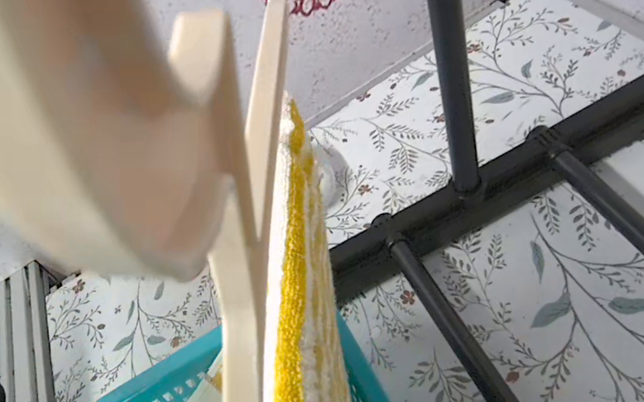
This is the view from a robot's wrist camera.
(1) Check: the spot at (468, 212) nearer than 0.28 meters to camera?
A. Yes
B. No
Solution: B
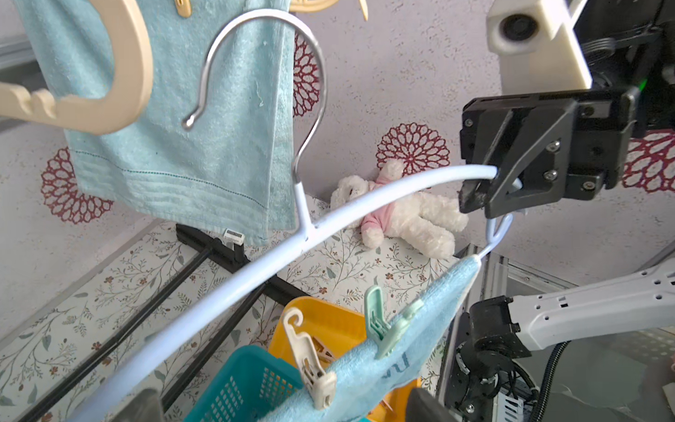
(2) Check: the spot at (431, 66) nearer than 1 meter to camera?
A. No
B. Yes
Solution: B
